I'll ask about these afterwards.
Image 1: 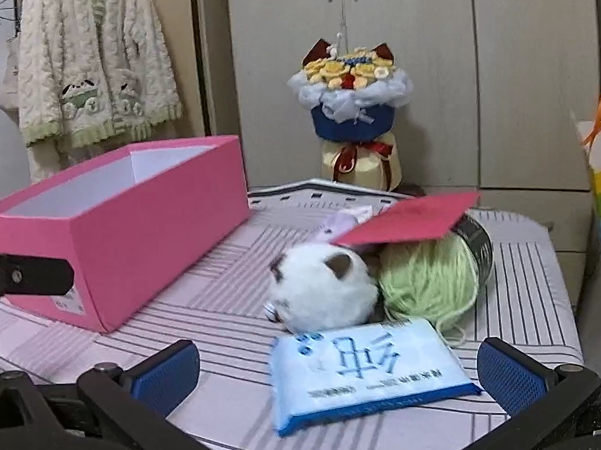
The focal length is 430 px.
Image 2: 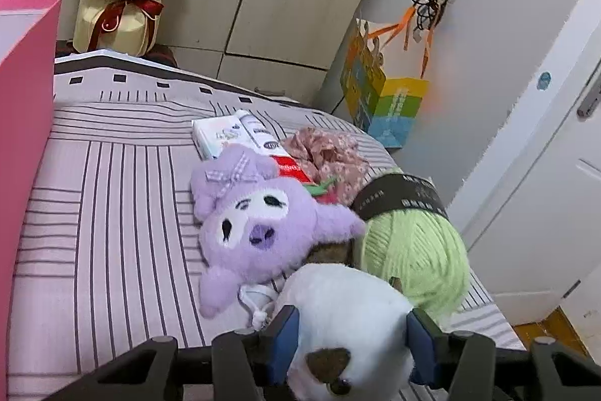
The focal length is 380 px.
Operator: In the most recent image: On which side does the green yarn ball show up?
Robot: Right
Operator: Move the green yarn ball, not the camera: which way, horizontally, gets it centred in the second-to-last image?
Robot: Left
